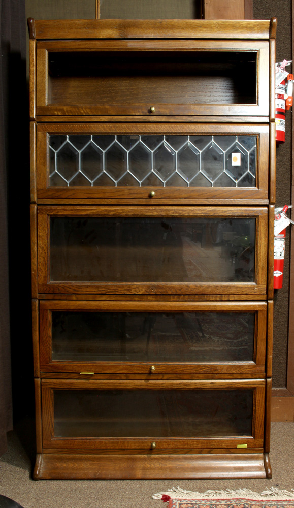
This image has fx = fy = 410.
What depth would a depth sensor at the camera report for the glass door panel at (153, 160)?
About 147 centimeters from the camera.
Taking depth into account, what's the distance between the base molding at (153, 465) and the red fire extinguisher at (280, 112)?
They're about 151 centimeters apart.
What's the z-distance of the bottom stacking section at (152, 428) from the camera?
That's 153 centimeters.
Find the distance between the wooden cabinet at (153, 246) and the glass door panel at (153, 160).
About 31 centimeters, straight-line.
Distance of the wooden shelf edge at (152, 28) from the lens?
140 centimeters from the camera.
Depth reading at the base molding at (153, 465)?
I'd say 150 centimeters.
